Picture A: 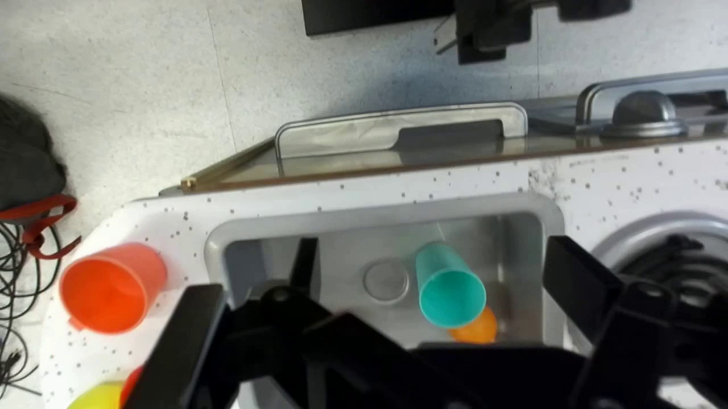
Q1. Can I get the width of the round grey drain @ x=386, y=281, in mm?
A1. 43 mm.

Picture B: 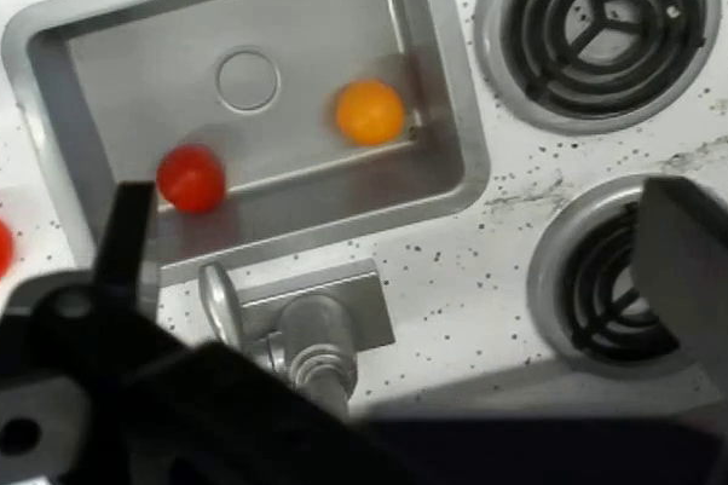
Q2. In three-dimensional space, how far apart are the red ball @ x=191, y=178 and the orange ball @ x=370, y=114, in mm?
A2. 119 mm.

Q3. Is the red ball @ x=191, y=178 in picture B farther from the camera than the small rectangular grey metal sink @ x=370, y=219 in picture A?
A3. Yes.

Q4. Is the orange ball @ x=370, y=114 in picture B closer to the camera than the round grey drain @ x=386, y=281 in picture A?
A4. No.

